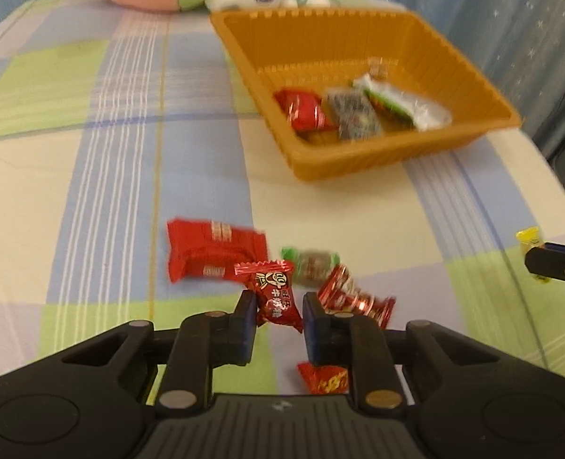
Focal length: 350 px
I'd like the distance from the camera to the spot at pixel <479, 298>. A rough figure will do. 25 centimeters.
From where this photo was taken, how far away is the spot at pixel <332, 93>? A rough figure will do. 32 centimeters.
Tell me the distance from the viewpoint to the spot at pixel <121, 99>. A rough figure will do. 31 centimeters.
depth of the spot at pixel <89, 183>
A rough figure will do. 25 centimeters.
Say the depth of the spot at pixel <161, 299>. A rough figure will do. 21 centimeters.
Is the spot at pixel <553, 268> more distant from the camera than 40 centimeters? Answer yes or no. No.
